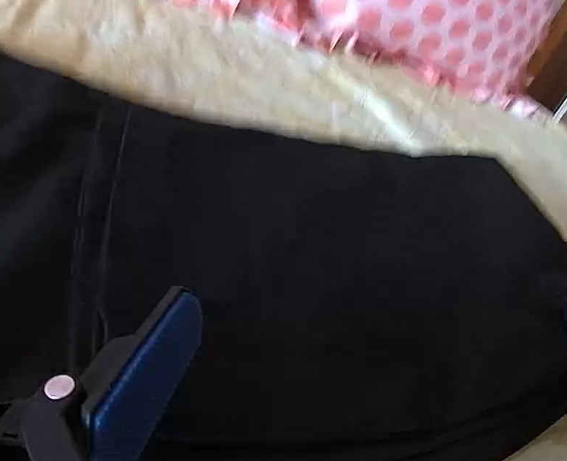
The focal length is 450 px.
What is the distance between pixel (125, 262) and pixel (288, 392), measured point to point?
(A) 0.05 m (B) 0.08 m
Answer: (B) 0.08 m
What is the distance between the camera and pixel (130, 369)?
(A) 0.03 m (B) 0.13 m (C) 0.08 m (D) 0.05 m
Answer: (C) 0.08 m
Depth reading at pixel (452, 291)?
(A) 0.41 m (B) 0.22 m (C) 0.12 m (D) 0.77 m
Answer: (B) 0.22 m
What's the camera depth reading for pixel (125, 262)?
(A) 0.16 m (B) 0.28 m (C) 0.48 m
Answer: (A) 0.16 m
Camera-to-pixel (126, 109) range?
(A) 0.11 m (B) 0.21 m
Answer: (B) 0.21 m
What's the spatial distance between pixel (473, 418) and pixel (130, 369)?
(A) 0.14 m (B) 0.03 m (C) 0.05 m (D) 0.08 m
Answer: (A) 0.14 m
